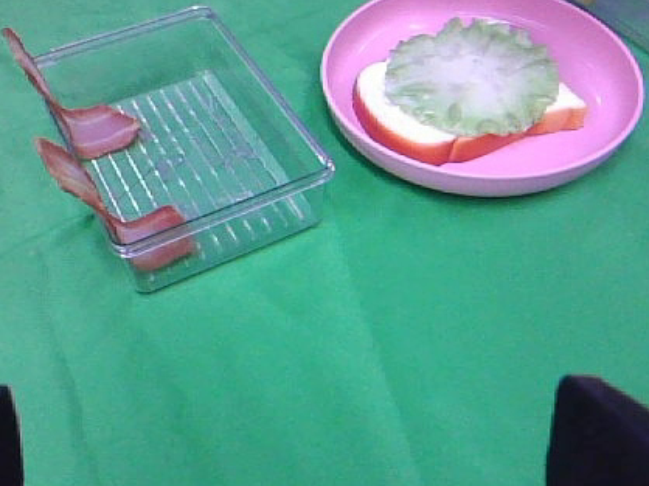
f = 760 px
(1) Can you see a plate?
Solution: Yep
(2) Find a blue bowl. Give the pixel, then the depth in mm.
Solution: I can't tell, because I don't see any blue bowl.
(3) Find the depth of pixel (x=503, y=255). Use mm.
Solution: Roughly 459 millimetres from the viewpoint.
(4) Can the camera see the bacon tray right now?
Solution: Yep
